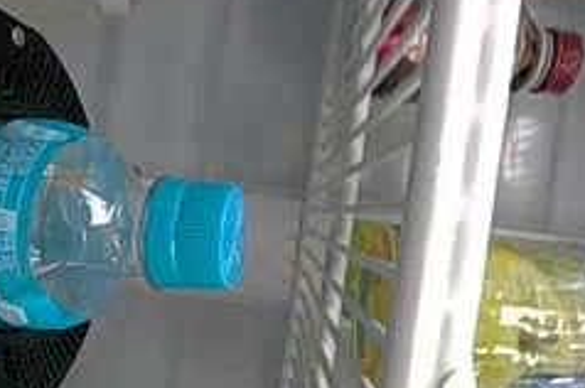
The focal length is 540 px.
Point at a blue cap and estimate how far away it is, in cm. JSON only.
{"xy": [192, 232], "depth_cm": 14.5}
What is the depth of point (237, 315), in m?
0.447
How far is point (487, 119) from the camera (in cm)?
9.6
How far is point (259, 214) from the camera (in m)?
0.435
